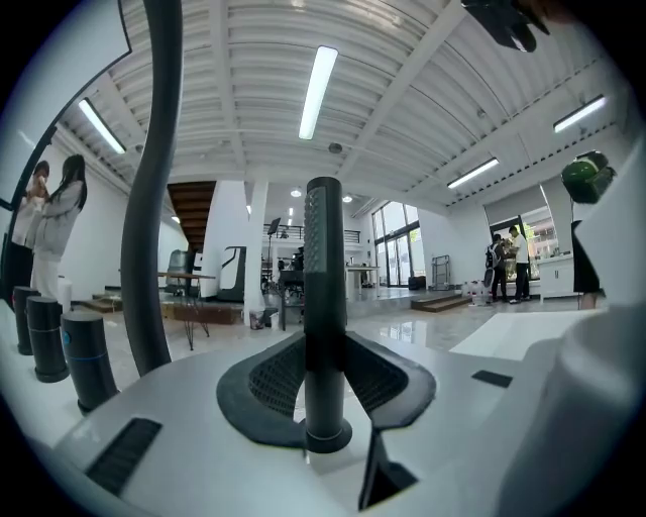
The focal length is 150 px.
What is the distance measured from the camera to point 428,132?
1.795 meters

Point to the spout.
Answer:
(151, 201)

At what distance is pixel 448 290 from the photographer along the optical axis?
4.036m

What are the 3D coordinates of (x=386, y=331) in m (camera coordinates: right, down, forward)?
(0.831, 1.021, 1.899)

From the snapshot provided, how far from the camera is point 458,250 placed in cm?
384.2

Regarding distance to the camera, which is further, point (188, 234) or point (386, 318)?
point (188, 234)

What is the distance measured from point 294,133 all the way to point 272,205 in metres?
3.174

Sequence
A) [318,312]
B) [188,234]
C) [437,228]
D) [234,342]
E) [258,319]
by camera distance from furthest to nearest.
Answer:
[437,228] → [188,234] → [258,319] → [234,342] → [318,312]

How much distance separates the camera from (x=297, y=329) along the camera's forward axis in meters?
2.095

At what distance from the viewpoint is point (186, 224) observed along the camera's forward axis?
3171 mm

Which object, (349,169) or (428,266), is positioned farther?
(428,266)

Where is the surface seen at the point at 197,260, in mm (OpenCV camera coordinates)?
(-2861, 59, 2843)

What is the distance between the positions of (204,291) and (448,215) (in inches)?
263.53

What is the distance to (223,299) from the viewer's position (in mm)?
2463

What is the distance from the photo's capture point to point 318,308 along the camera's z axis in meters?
0.098

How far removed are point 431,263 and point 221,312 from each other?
5907 millimetres

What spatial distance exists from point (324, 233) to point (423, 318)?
3022 millimetres

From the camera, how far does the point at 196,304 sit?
1.994 meters

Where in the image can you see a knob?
(89, 356)
